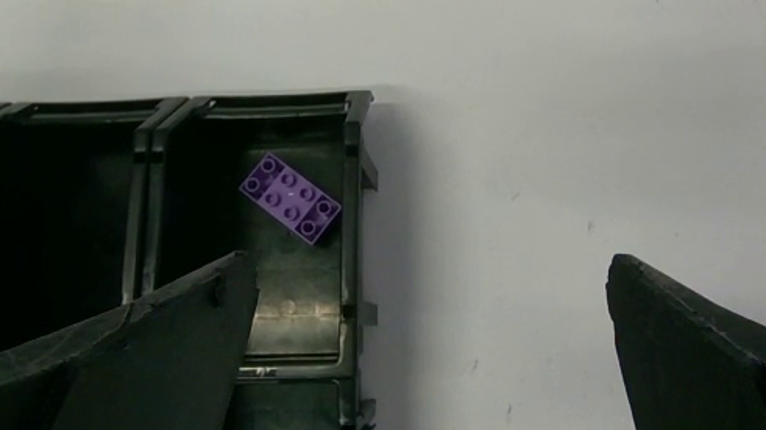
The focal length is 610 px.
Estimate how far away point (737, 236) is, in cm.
41.2
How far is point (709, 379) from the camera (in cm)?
9.0
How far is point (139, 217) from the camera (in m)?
0.34
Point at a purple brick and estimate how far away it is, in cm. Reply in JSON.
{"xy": [290, 198], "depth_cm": 39.8}
